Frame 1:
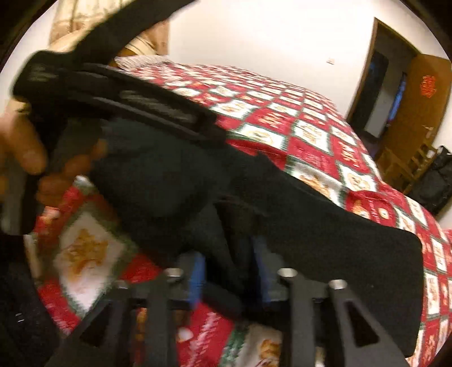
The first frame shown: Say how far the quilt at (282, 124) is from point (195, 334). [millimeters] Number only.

384

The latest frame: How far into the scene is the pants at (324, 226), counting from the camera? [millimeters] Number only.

142

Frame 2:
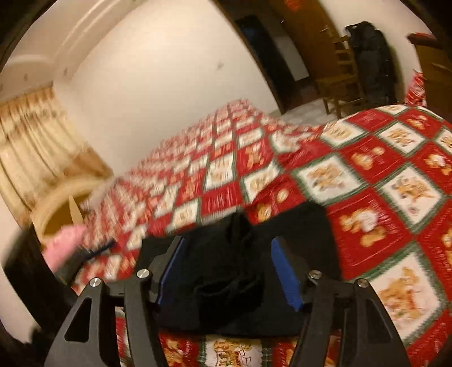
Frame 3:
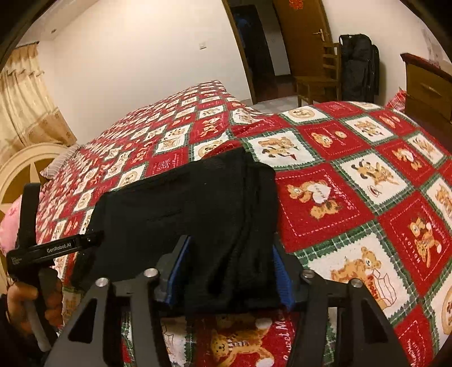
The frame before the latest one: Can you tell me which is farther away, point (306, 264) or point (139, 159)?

point (139, 159)

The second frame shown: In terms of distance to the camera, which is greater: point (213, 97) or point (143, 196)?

point (213, 97)

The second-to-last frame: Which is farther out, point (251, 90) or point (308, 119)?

point (251, 90)

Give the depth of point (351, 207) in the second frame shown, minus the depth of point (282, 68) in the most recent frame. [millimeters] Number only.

-2961

